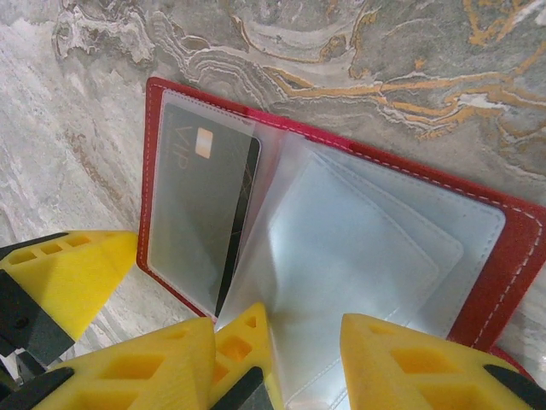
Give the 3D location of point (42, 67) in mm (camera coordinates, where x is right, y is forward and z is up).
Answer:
(-159, 225, 94)

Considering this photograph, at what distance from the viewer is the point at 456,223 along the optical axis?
94 mm

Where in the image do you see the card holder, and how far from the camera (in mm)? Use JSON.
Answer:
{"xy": [503, 257], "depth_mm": 90}

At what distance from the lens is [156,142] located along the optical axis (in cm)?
16.0

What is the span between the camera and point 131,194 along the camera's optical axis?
19.1 cm

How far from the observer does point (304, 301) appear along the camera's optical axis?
126 mm

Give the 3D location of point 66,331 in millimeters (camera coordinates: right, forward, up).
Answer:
(-109, 173, -66)

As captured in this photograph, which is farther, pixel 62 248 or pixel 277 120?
pixel 62 248

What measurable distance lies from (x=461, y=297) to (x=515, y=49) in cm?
6.7

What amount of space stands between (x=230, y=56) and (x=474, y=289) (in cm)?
11.8

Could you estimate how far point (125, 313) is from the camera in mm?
223

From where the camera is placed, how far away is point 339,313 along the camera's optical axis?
0.120m

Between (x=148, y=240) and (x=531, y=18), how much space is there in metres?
0.177

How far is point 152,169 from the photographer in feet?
0.549

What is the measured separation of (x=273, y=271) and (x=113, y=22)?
0.498ft

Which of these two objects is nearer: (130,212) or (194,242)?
(194,242)

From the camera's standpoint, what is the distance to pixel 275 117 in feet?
0.402

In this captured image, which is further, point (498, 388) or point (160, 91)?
point (160, 91)
